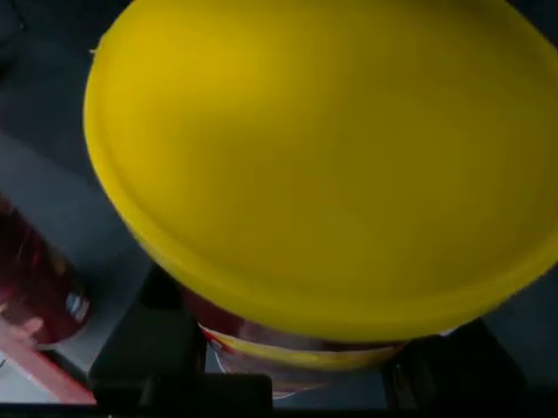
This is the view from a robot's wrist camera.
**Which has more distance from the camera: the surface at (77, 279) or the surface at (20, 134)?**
The more distant is the surface at (20, 134).

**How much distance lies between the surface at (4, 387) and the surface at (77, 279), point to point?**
Around 119 millimeters, point to point.

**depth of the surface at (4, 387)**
296 millimeters or so.

